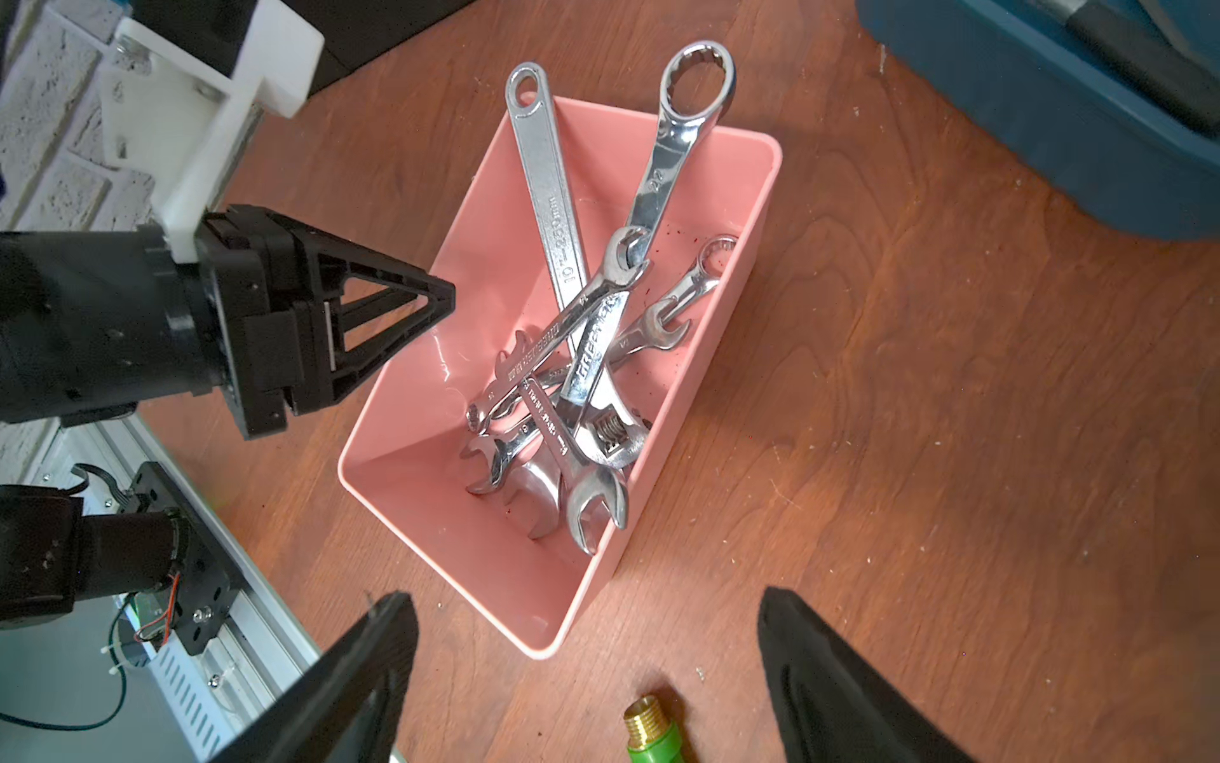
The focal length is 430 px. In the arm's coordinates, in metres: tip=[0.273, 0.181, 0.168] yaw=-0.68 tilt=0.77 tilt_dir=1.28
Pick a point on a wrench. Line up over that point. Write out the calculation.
Wrench: pixel (616, 276)
Spot straight below the gripper: (694, 542)
Gap right in the image ≈ -0.023 m
Gap up in the image ≈ 0.122 m
Image right, in the arm's axes = (cos(yaw), sin(yaw)) = (cos(-0.68), sin(-0.68)) = (0.778, -0.629)
Image up, in the arm's axes = (-sin(yaw), cos(yaw)) = (0.629, 0.778)
Move = gap right × image right + gap up × image up = -0.023 × (0.778, -0.629) + 0.122 × (0.629, 0.778) = (0.059, 0.109) m
New position = tip + move = (0.273, 0.181) + (0.059, 0.109) = (0.332, 0.290) m
Length of the move = √(0.059² + 0.109²) = 0.124 m
Lined up before the move (within 0.02 m)? 0.124 ≥ 0.02, so no
